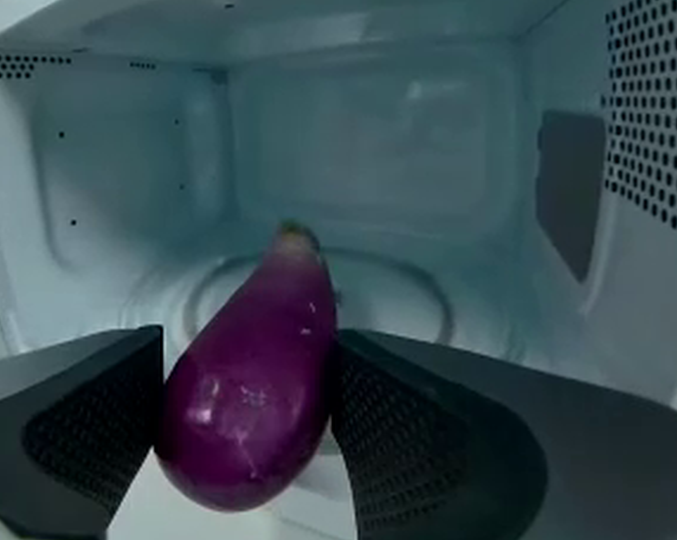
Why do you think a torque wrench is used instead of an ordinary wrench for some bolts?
It lets the user tighten a bolt to a specific torque, so it is neither too loose nor too tight.
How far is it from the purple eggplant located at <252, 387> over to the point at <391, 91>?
About 29.6 cm, straight-line.
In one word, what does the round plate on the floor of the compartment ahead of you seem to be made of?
Glass
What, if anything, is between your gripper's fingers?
A purple eggplant is held between the gripper's two fingers.
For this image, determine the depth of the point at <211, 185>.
Its depth is about 35.3 cm.
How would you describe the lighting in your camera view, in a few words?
Dim, with a bluish tint
